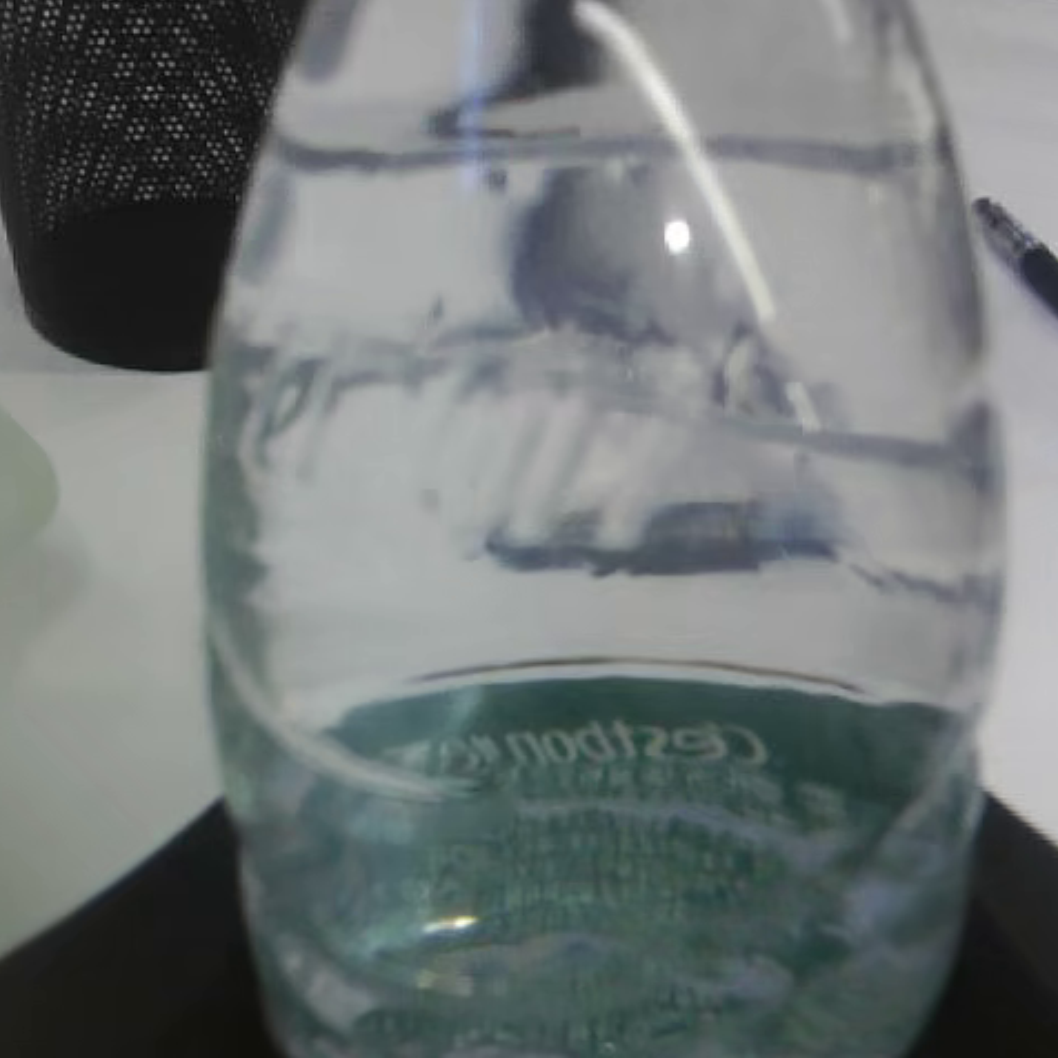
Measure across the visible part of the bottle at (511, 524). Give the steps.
True span ≈ 18.2 cm
Edge pixels: (205, 524), (1001, 524)
Apparent span = 1001 − 205 = 796 px
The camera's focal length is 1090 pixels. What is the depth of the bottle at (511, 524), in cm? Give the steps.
Distance from the camera = focal length × true span ÷ apparent span = 1090 × 18.2 ÷ 796 = 24.9 cm
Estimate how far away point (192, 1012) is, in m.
0.067
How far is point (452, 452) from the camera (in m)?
0.264
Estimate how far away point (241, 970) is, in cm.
7.6
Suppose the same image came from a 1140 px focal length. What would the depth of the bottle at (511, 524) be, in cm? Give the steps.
Distance from the camera = focal length × true span ÷ apparent span = 1140 × 18.2 ÷ 796 = 26.1 cm
